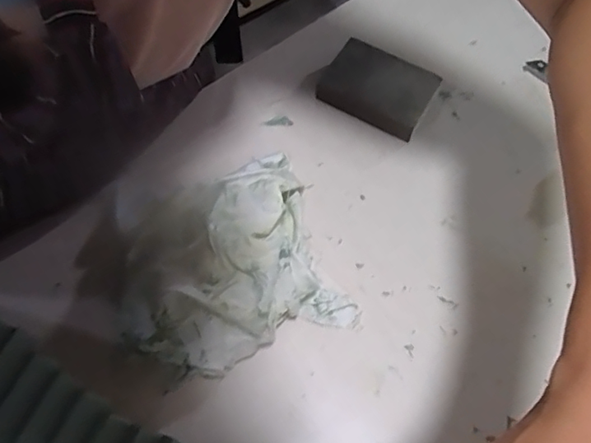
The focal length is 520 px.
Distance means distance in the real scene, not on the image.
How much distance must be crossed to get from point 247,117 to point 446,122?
192 mm

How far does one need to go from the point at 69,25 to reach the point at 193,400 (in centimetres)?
25.5

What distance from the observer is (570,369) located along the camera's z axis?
17.2 cm

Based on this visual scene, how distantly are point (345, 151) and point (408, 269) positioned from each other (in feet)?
0.407

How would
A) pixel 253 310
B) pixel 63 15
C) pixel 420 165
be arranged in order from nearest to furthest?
pixel 63 15, pixel 253 310, pixel 420 165

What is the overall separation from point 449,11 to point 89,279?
0.441 meters

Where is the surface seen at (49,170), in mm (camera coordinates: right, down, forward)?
(-170, -36, 358)

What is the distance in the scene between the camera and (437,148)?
19.03 inches

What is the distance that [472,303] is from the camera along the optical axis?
409 millimetres

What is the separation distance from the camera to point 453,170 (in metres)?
0.473

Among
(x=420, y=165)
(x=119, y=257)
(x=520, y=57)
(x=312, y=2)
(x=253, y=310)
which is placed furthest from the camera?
(x=312, y=2)

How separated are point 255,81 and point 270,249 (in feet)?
0.690

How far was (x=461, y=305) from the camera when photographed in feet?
1.322

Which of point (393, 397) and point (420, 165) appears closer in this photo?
point (393, 397)

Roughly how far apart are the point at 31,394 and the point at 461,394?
0.280m

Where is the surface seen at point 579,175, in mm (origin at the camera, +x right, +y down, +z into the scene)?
(115, -18, 208)

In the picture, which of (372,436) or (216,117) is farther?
(216,117)

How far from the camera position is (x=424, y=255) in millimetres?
425

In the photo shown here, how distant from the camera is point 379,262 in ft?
1.372

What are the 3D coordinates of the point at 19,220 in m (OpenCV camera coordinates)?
(-0.198, -0.001, 0.370)

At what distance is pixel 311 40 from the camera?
20.06 inches

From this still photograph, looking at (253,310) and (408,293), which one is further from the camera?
(408,293)

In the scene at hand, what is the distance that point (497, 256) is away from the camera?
42.8cm
